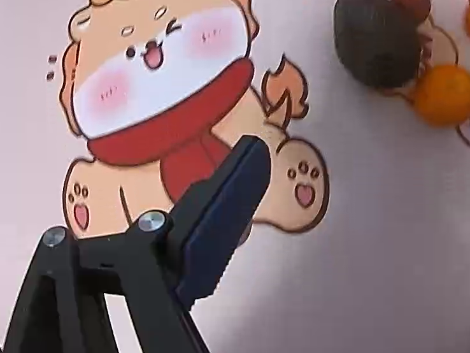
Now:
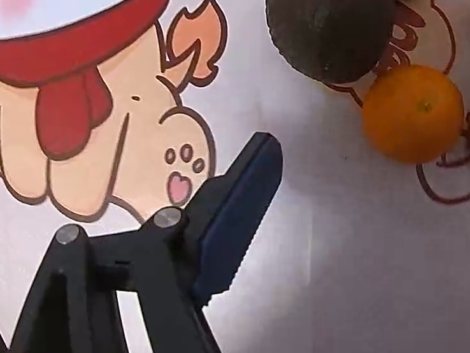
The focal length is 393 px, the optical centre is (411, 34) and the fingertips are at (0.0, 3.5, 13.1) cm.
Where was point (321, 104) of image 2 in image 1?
[384, 107]
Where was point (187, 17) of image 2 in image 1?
[272, 76]
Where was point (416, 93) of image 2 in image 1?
[444, 83]
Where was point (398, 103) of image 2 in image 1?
[434, 93]
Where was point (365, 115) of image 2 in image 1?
[415, 106]
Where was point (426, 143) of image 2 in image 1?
[458, 113]
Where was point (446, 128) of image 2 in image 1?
[468, 100]
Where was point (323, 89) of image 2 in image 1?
[383, 98]
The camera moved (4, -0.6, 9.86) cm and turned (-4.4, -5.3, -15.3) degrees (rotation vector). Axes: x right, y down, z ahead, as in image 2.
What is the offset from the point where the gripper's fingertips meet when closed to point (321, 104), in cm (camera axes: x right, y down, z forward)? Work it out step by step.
Match in image 1: (384, 107)
Lens distortion: small
With the camera's turn undone = (384, 107) rotated by (4.4, 5.3, 15.3) degrees = (406, 72)
Parallax in x = 406 − 321 = 85 px
Pixels from centre = 406 − 411 = -5 px
Depth = (focal length × move right − pixels from centre × move ahead) ÷ parallax = (393 × 4 − (-5) × 9.86) ÷ 85 = (1572 − (-49.3)) ÷ 85 = 1621.3 ÷ 85 = 19.1 cm
Right of the camera ≈ -4.5 cm
Down from the camera ≈ 3.5 cm
Offset = (right, down, depth) − fingertips = (-4.5, 3.5, 19.1) − (0.0, 3.5, 13.1) = (-4.5, 0.0, 6.0) cm
Between the fingers? no
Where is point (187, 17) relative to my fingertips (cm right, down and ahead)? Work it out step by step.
Match in image 1: (272, 76)
Lens distortion: too large to triangulate
Depth by eye ≈ 18.0 cm
Right of the camera ≈ -11.6 cm
Down from the camera ≈ -0.9 cm
Offset = (right, down, depth) − fingertips = (-11.6, -0.9, 18.0) − (0.0, 3.5, 13.1) = (-11.6, -4.4, 4.9) cm
Between the fingers? no
